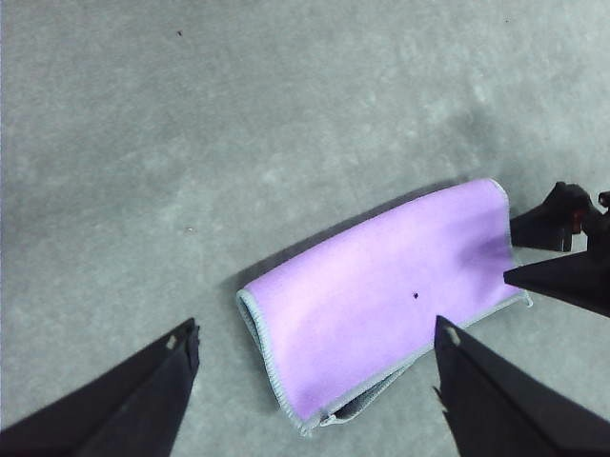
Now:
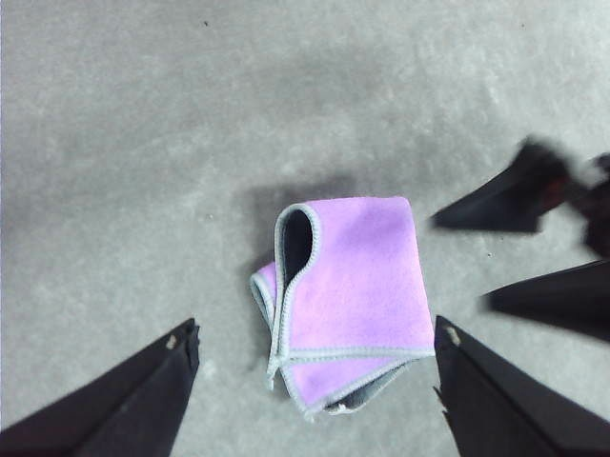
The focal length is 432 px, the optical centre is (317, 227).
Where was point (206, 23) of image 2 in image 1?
[179, 33]
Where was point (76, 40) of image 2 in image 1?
[46, 56]
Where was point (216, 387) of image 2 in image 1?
[201, 403]
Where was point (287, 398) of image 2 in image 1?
[276, 412]
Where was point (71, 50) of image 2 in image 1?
[40, 67]
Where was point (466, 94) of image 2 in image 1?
[451, 94]
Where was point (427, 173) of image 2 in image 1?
[413, 175]
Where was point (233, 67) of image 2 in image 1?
[209, 76]
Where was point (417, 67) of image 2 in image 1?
[400, 68]
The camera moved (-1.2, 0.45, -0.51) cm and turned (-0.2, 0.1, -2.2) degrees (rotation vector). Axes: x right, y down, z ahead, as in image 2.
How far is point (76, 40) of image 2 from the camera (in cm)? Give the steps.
Same point in image 1: (46, 56)
Lens distortion: small
Corrected for the turn = (46, 56) rotated by (0.2, -0.1, 2.2) degrees = (51, 44)
Disparity in x = 51 - 76 = -25 px
Pixels from centre = 51 - 317 = -266 px
Depth = (focal length * move right - pixels from centre * move ahead) / disparity = (432 * (-1.2) - (-266) * (-0.51)) / (-25) = (-518.4 - 135.66) / (-25) = -654.06 / (-25) = 26.2 cm
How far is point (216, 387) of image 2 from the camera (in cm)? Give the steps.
Same point in image 1: (201, 403)
Lens distortion: small
Corrected for the turn = (201, 403) rotated by (0.2, -0.1, 2.2) degrees = (194, 397)
Disparity in x = 194 - 216 = -22 px
Pixels from centre = 194 - 317 = -123 px
Depth = (focal length * move right - pixels from centre * move ahead) / disparity = (432 * (-1.2) - (-123) * (-0.51)) / (-22) = (-518.4 - 62.73) / (-22) = -581.13 / (-22) = 26.4 cm
